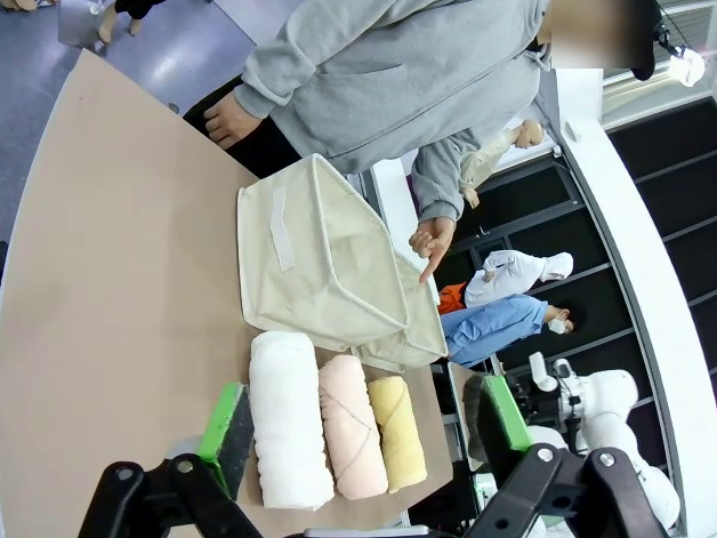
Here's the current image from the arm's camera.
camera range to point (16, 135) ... 96.4 cm
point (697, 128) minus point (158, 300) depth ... 304.1 cm
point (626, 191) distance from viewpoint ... 377.2 cm
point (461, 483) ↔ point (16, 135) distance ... 238.5 cm
